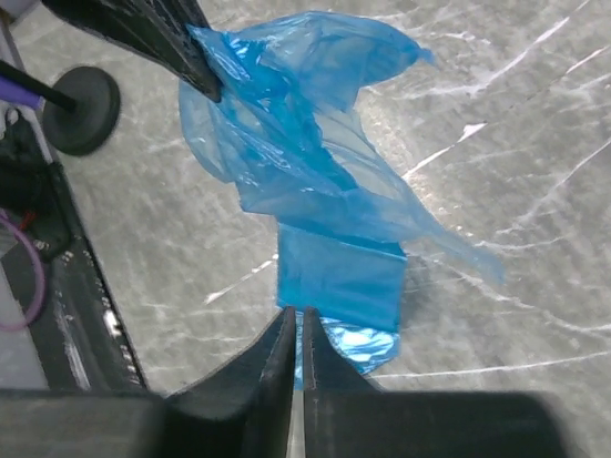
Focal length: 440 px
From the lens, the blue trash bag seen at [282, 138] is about 179mm away.
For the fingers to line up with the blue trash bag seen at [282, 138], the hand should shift 8mm left.
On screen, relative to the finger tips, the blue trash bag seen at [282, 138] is higher.
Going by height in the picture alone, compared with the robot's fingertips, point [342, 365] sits lower.
